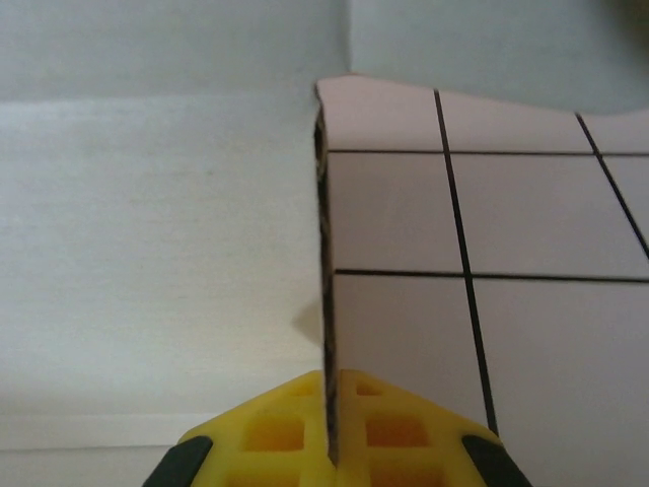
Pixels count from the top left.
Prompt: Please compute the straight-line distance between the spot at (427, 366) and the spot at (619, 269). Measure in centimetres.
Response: Roughly 12.1 cm

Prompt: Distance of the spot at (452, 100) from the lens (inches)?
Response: Roughly 12.1 in

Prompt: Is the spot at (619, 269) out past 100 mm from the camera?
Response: Yes

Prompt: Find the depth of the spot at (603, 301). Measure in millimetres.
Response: Roughly 201 mm

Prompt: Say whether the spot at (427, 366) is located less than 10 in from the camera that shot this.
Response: Yes

